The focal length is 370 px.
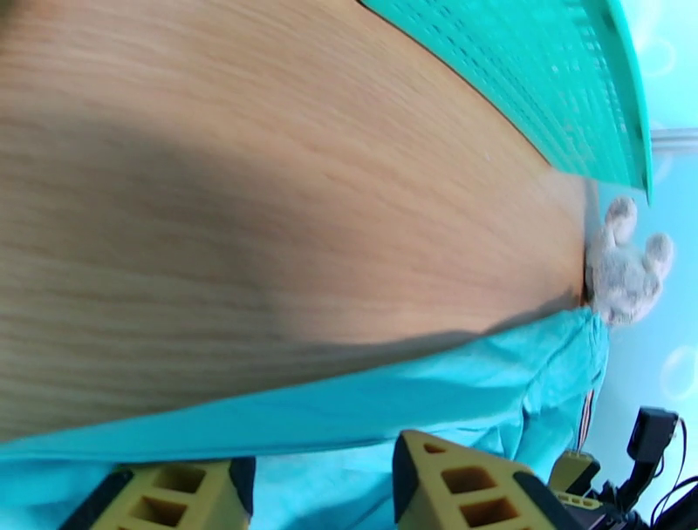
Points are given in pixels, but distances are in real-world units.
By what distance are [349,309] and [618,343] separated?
657mm

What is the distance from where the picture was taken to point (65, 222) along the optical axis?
0.235 ft

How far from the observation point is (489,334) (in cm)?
19.6

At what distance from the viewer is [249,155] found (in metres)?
0.103

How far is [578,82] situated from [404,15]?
0.095 m

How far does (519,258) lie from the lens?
0.224 meters

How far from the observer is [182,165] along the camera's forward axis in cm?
9.1

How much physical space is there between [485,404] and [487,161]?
5.32 inches

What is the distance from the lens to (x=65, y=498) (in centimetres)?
6.2

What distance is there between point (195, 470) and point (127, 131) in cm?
8.5

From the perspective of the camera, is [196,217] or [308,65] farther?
[308,65]

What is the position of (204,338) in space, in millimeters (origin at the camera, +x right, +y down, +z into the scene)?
(-34, 19, 96)

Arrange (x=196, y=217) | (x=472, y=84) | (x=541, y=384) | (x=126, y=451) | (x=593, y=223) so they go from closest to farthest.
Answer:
(x=126, y=451)
(x=196, y=217)
(x=472, y=84)
(x=541, y=384)
(x=593, y=223)

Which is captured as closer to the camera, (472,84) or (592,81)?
(592,81)

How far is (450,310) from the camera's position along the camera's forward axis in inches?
6.61

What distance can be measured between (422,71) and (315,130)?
0.081m

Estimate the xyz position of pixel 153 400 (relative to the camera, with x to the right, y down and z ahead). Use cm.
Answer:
(-4.7, 3.6, 8.5)

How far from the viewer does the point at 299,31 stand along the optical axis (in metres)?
0.113

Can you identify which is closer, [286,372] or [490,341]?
[286,372]

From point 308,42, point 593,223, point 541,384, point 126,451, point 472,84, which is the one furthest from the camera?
point 593,223

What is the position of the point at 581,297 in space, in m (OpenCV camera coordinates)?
(0.316, 0.038, 0.370)

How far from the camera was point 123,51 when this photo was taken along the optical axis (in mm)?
76

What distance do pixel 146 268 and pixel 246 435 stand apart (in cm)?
5.1
